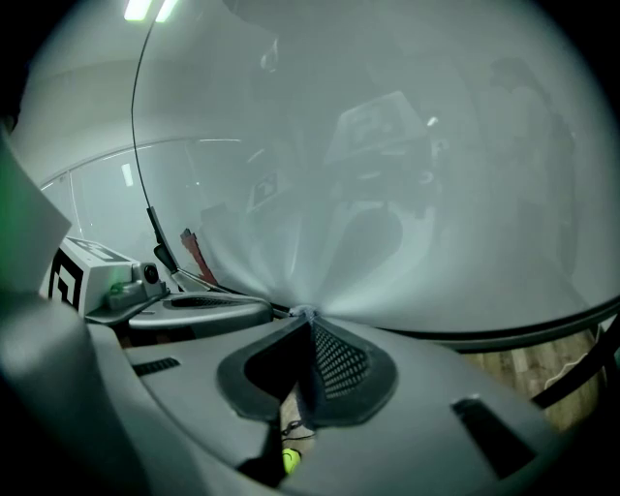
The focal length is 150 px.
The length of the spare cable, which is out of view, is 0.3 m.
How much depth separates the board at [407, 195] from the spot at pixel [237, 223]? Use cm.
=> 6.0 centimeters
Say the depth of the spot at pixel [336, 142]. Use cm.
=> 9.5 centimeters
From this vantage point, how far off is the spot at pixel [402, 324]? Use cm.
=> 10.0 centimeters
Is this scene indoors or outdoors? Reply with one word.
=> Indoors
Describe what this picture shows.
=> A fisheye view shows a grey gripper up against a large, shiny pale panel, with another gripper carrying a black-and-white marker block at the left.
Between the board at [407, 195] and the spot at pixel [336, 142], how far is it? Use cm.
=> 6.3 centimeters
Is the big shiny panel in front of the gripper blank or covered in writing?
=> It is blank, with only reflections showing on it.
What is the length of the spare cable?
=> 0.3 m
